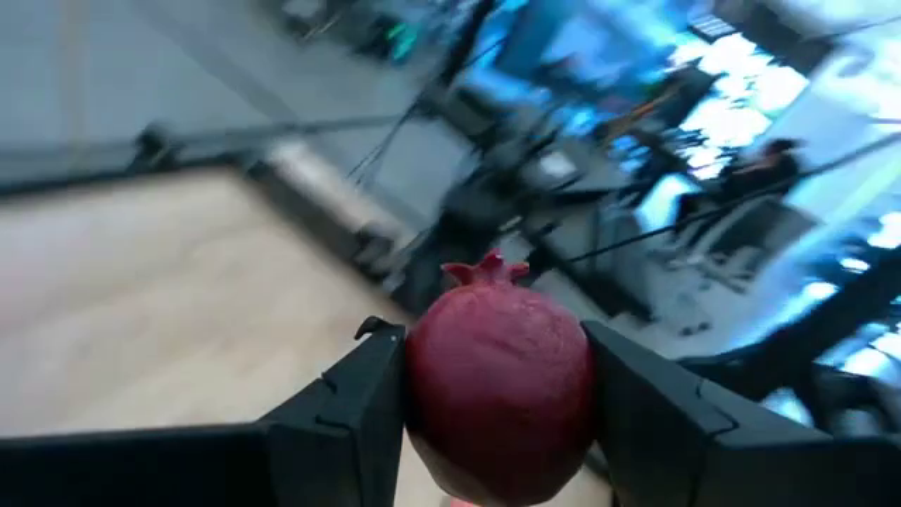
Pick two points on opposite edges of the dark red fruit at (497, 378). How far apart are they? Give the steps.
True size: about 3.7 cm
Edges: (410, 382), (592, 375)
Apparent size = sqrt((592 - 410)^2 + (382 - 375)^2) = 182 px
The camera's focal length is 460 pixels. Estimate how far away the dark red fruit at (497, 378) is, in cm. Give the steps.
Depth = focal length * true size / apparent size = 460 * 3.7 / 182 = 9.4 cm
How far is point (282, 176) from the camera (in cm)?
73.8
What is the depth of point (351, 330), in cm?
58.0
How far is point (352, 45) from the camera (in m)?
4.607
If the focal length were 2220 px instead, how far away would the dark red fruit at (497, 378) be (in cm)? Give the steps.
Depth = focal length * true size / apparent size = 2220 * 3.7 / 182 = 45.1 cm
